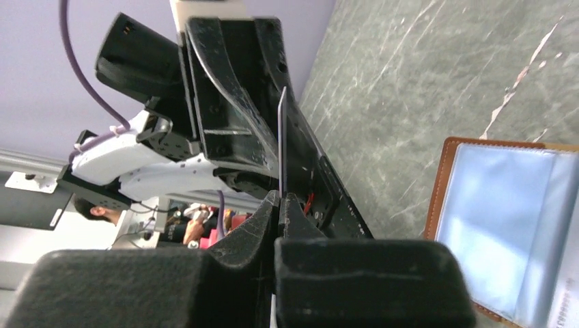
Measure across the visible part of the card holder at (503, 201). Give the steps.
Real span ≈ 10.2 cm
Edges: (479, 309), (519, 142)
Span in the image = √((519 - 479)² + (309 - 142)²) = 172 px
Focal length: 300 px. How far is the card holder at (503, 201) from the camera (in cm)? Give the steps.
Depth = focal length × real span / span in the image = 300 × 10.2 / 172 = 17.8 cm
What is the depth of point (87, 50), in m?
0.60
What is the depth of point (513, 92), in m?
0.20
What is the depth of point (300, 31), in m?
0.65
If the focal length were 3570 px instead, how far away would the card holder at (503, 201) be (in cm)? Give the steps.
Depth = focal length × real span / span in the image = 3570 × 10.2 / 172 = 211.7 cm
